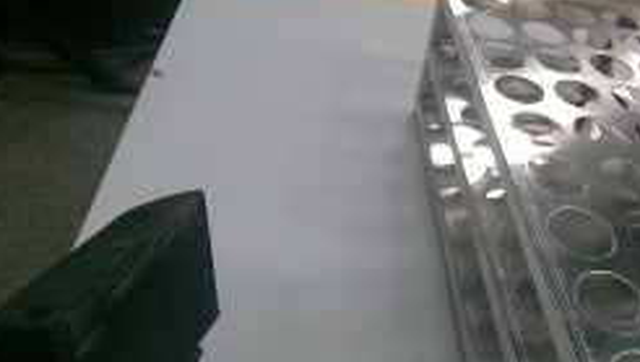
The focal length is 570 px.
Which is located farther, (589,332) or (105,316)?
(589,332)

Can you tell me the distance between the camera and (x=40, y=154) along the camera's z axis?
124.0 cm

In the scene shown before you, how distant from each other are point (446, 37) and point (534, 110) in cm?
8.9

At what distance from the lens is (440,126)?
0.270 m

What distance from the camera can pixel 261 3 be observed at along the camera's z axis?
0.387 metres

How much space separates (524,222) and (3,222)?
3.726 feet

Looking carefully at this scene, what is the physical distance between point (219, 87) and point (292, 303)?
0.144 meters

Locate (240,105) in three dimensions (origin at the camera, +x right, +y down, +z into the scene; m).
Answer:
(-0.039, -0.038, 0.301)

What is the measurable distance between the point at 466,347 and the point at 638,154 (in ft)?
0.290

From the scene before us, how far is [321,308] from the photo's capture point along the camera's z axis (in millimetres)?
212

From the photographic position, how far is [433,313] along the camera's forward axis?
8.34 inches

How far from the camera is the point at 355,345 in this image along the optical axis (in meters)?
0.201

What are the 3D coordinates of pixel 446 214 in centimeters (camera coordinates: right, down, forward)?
(5.3, 1.4, 23.1)

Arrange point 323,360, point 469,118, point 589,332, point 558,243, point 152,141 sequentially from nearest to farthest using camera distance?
point 589,332
point 558,243
point 323,360
point 469,118
point 152,141

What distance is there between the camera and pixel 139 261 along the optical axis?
0.075 m

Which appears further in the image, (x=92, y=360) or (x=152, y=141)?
(x=152, y=141)

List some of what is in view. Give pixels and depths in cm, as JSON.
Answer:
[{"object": "rack", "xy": [591, 191], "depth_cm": 15.9}]

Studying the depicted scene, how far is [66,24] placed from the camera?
138.4cm
